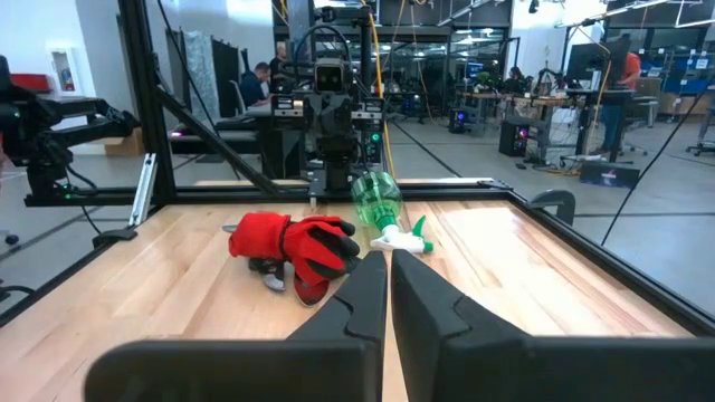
[request] Need depth of the spot at pixel 468,300 from the camera. (in centimeters)
[reply] 7.2
[request] Assess if the spot at pixel 515,208 is at a larger distance from the camera than the spot at pixel 207,80. Reply YES or NO.
[reply] NO
[request] How far into the scene is the spot at pixel 399,370, counting from the camera, in centimeters?
[reply] 32.6
[request] is the spot at pixel 381,277 further away than 11 cm from cam
Reply YES or NO.
[reply] NO
[request] Which is nearest the camera out of the spot at pixel 542,93 and the spot at pixel 295,124?
[reply] spot at pixel 295,124
